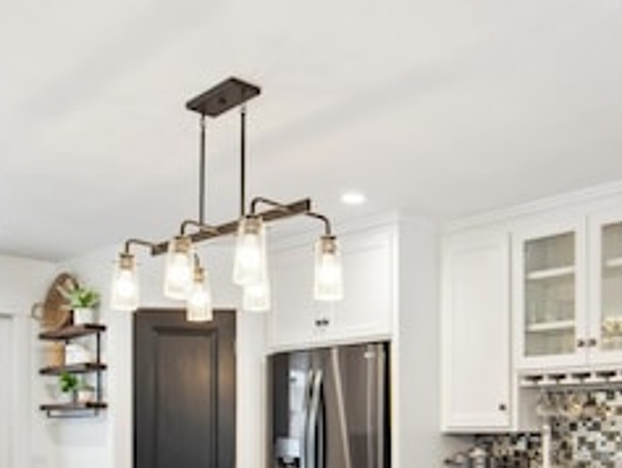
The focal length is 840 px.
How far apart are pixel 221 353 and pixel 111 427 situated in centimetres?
80

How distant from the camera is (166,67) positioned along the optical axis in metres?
2.65

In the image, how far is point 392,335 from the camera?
4.24m

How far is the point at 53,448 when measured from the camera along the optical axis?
5.52m

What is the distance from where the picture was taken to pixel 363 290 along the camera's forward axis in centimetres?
444

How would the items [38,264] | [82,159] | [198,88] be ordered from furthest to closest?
[38,264] → [82,159] → [198,88]

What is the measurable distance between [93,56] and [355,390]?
2.32m

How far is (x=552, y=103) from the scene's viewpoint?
2.90 metres

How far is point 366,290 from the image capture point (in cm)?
443

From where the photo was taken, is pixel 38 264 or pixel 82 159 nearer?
pixel 82 159

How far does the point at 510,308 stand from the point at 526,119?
54.5 inches

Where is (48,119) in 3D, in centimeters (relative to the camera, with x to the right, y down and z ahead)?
(-93, -39, 313)

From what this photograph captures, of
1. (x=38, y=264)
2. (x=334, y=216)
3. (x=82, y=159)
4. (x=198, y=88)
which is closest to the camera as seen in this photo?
(x=198, y=88)

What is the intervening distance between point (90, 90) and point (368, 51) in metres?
0.94

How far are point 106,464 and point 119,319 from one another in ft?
2.90

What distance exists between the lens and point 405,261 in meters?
4.35

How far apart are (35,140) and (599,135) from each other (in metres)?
2.16

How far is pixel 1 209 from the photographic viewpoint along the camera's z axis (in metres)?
4.41

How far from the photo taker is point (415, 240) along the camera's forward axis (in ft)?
14.5

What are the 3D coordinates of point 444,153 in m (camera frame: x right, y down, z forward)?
(0.55, -0.31, 3.45)

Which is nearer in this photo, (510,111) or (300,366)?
(510,111)

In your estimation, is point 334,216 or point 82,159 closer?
point 82,159

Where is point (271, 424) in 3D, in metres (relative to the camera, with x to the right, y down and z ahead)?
(-0.22, 1.11, 4.76)
